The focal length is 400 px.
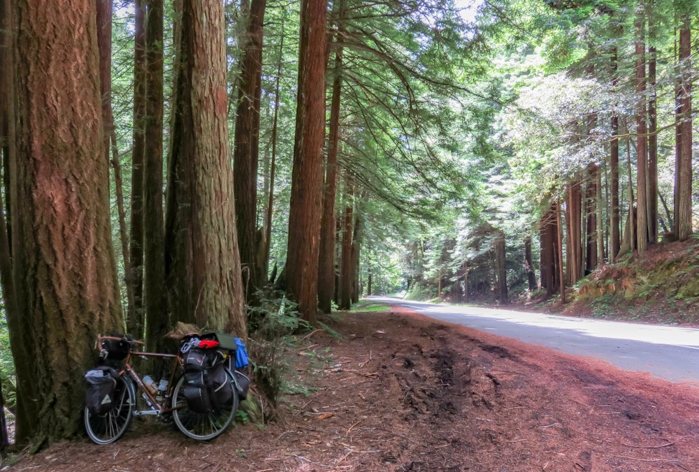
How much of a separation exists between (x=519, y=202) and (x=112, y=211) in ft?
58.2

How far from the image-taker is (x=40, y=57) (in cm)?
379

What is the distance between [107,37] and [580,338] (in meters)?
10.3

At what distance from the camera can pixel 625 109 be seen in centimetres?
1335

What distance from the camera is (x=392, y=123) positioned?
1342cm

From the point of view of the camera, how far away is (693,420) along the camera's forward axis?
3.70m

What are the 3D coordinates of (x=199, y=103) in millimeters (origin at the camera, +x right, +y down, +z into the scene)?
(-1649, -1457, 4395)

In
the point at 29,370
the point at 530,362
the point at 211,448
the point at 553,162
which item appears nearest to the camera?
the point at 211,448

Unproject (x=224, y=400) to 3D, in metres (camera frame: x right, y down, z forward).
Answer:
(-1.13, 1.48, 3.59)

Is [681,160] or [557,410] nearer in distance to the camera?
[557,410]

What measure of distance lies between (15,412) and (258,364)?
138 inches

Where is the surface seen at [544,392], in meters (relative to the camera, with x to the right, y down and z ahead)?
(2.24, 1.80, 4.59)

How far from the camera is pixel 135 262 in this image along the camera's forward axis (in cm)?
821

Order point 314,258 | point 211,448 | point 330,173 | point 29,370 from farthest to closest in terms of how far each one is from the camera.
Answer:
point 330,173 > point 314,258 > point 29,370 > point 211,448

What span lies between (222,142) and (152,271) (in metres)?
2.39

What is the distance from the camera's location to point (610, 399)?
4246 millimetres

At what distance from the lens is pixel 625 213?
25000 mm

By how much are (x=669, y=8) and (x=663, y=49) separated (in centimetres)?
524

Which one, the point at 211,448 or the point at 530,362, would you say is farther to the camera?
the point at 530,362

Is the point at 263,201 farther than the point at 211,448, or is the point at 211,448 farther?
the point at 263,201

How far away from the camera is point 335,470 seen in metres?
3.32

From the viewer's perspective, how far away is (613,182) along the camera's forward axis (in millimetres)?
18594

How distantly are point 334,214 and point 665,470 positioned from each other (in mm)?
12960
